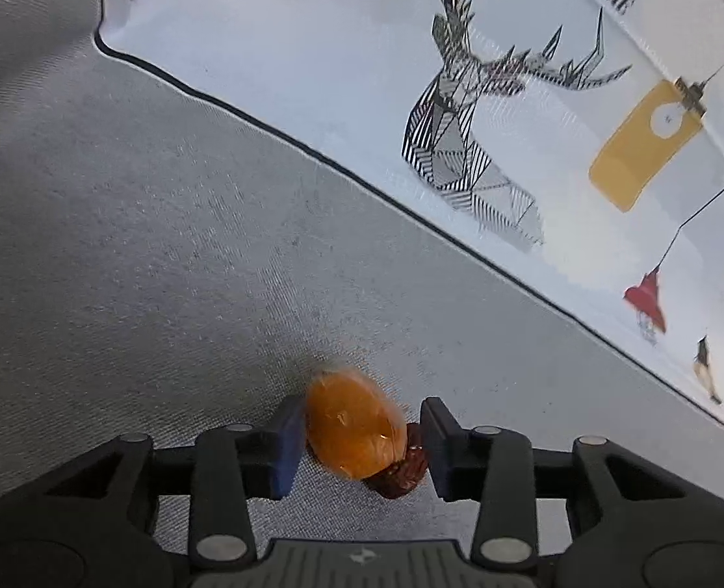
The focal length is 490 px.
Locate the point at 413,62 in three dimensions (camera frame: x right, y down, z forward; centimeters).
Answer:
(3.3, -14.9, 28.6)

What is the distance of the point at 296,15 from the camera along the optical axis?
25.4 cm

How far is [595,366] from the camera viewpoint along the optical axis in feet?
1.01

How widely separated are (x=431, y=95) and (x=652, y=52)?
18.0 centimetres

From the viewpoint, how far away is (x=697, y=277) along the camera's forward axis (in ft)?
1.33

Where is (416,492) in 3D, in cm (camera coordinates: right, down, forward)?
(2.3, 8.6, 19.8)

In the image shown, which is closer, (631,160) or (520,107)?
(520,107)

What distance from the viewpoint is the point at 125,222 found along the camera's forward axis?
0.17m

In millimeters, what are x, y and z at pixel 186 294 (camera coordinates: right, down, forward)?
(-66, 0, 175)

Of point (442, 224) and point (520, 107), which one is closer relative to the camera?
point (442, 224)

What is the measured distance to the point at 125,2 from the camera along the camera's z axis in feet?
0.60

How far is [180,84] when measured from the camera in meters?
0.21

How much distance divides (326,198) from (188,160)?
0.226 ft

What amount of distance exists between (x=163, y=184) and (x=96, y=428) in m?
0.10

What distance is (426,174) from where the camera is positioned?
27.7 cm

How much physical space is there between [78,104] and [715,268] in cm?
53.9

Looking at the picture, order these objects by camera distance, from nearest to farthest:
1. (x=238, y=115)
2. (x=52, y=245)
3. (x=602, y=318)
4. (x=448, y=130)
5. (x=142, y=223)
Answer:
(x=52, y=245) → (x=142, y=223) → (x=238, y=115) → (x=448, y=130) → (x=602, y=318)

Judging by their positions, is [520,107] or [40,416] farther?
[520,107]

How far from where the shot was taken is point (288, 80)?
0.796 feet

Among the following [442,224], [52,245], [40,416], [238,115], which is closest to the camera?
[40,416]

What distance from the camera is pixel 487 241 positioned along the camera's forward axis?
287mm

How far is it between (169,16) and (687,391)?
509 millimetres

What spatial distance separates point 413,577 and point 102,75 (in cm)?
22.6
